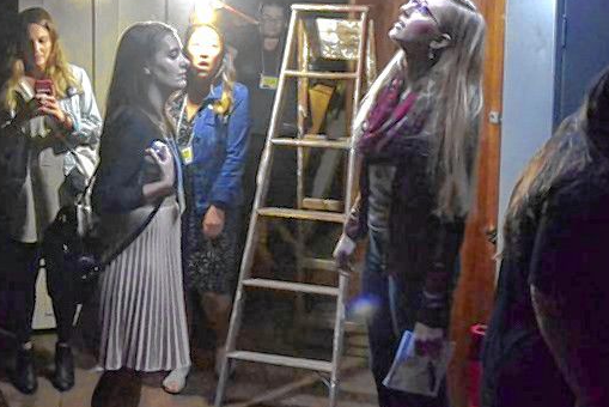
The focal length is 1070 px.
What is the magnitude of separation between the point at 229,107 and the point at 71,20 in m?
1.11

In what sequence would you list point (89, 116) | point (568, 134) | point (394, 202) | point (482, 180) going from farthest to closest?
1. point (89, 116)
2. point (482, 180)
3. point (394, 202)
4. point (568, 134)

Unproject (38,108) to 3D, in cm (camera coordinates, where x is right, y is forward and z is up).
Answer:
(-120, 481, 43)

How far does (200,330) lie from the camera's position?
17.6 ft

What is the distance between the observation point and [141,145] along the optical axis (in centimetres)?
356

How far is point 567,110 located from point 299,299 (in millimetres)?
2473

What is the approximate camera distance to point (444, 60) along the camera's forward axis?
3352 mm

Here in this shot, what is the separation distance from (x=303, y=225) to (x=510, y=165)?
2.01 m

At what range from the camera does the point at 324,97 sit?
557cm

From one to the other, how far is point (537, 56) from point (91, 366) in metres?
2.83

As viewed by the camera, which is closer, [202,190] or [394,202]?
[394,202]

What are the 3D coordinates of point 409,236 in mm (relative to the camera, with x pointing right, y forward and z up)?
(328, 3342, -102)

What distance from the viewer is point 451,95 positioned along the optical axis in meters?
3.32

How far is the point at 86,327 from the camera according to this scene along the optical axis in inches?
145

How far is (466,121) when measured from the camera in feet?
10.9

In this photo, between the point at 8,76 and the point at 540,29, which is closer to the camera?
the point at 540,29

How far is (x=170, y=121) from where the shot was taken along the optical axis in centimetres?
392

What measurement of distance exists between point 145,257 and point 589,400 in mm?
1736

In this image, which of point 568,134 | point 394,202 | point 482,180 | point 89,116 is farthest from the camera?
point 89,116

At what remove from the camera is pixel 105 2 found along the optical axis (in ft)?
18.5

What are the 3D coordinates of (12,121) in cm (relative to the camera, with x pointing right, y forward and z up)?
(-133, 484, 37)

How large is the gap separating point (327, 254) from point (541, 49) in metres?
2.68

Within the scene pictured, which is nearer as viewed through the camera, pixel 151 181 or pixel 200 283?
pixel 151 181
